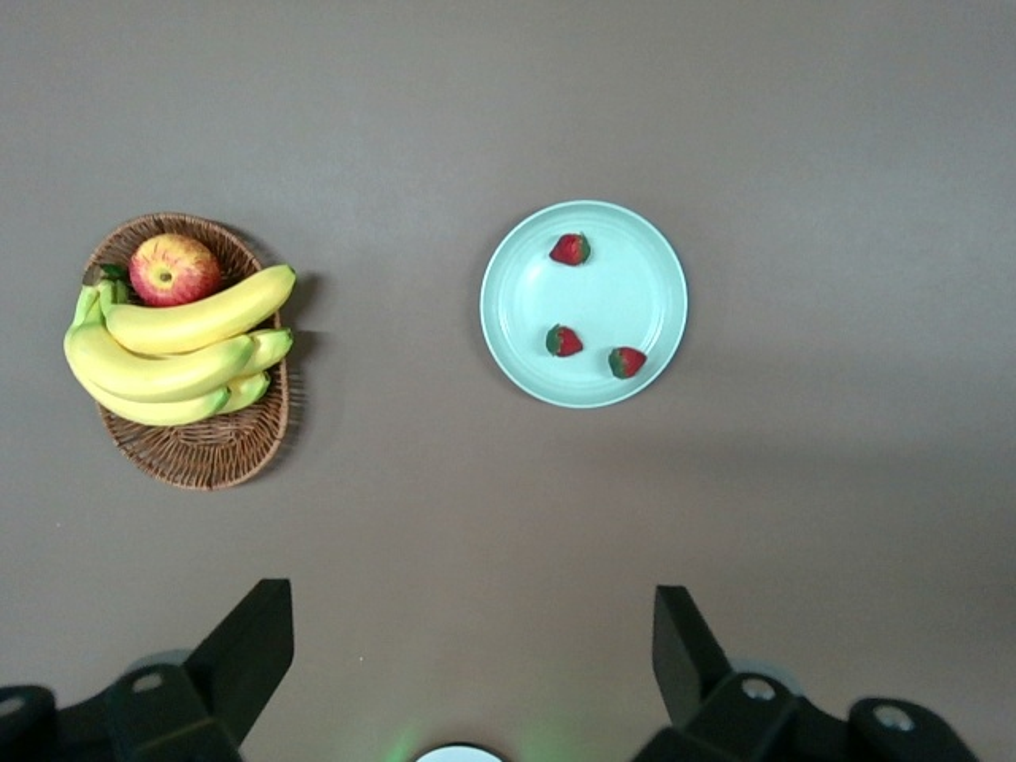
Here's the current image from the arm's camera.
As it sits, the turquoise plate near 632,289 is 0.8 in tall.
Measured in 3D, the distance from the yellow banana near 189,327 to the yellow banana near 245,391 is 3.2 in.
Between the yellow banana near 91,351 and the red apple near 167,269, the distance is 4.0 in.
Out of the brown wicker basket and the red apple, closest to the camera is the red apple.
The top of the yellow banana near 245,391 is 2.3 in above the table.
